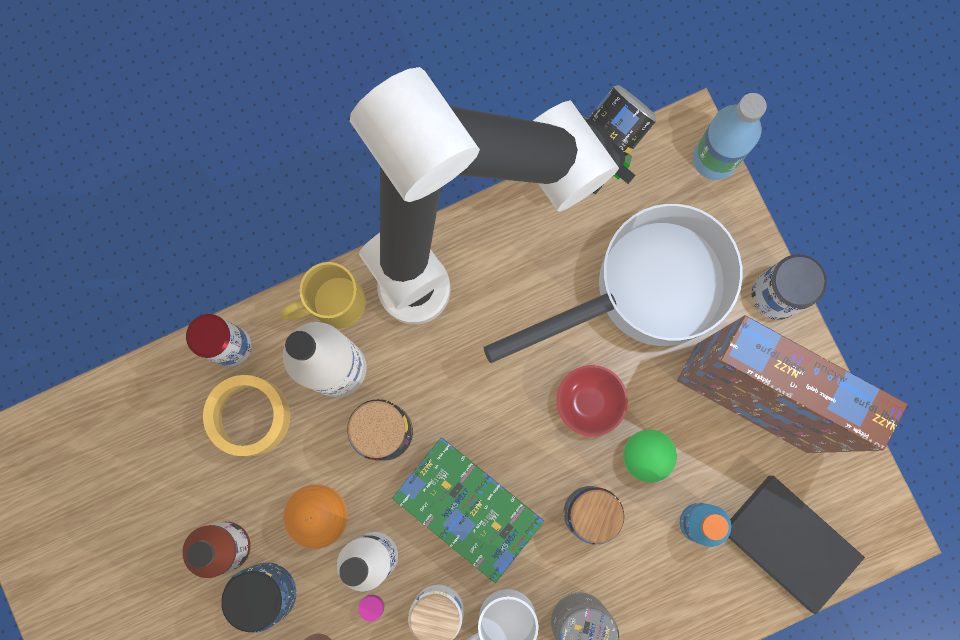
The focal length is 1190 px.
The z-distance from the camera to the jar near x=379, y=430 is 1.4 m.
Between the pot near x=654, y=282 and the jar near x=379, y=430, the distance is 0.4 m.
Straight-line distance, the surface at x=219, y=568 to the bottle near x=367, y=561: 0.2 m.
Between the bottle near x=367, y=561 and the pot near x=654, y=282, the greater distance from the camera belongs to the pot.
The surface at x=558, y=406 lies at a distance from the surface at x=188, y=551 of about 0.5 m.
